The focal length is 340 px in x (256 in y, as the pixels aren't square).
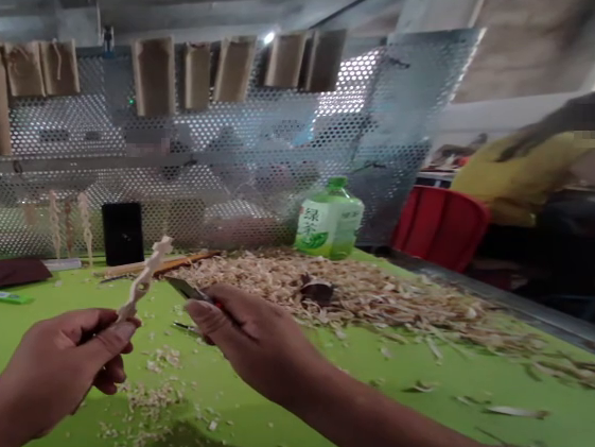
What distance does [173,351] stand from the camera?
1.255 ft

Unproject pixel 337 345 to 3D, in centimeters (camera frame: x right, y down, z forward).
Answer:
(4.9, 19.7, 47.9)

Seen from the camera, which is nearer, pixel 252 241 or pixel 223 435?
pixel 223 435

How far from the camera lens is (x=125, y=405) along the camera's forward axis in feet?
0.912

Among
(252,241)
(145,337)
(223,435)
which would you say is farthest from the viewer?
(252,241)

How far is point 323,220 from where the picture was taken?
0.767 m

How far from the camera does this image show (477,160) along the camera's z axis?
81.04 inches

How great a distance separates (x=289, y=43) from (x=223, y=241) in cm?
48.6

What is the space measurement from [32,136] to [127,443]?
604.1 cm

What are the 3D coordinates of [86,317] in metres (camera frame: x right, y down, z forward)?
(-0.138, 0.090, 0.209)

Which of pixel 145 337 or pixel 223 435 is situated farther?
pixel 145 337

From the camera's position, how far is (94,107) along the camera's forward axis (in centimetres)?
398.2

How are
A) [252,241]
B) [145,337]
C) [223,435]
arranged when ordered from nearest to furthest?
[223,435] → [145,337] → [252,241]

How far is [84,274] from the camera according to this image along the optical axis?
549 millimetres

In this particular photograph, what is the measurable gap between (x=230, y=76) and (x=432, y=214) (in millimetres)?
1365

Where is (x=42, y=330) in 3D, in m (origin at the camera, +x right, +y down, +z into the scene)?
(-0.157, 0.095, 0.179)

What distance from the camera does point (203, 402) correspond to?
1.035ft

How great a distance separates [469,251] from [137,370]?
1.630 metres

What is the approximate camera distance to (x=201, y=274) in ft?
1.995

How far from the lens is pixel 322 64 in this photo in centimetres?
72.7

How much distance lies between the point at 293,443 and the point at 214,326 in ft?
0.552

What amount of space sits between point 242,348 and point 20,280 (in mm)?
482
